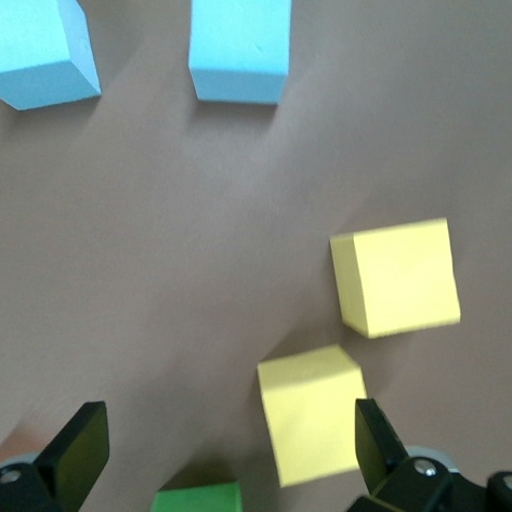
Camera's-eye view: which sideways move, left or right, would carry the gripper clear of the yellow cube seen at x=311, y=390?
Left
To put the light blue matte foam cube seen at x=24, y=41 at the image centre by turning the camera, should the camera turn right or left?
Left
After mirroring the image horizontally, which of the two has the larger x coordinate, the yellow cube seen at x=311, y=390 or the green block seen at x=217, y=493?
The green block
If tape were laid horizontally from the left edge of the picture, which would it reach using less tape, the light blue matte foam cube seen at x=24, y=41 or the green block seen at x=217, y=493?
The light blue matte foam cube
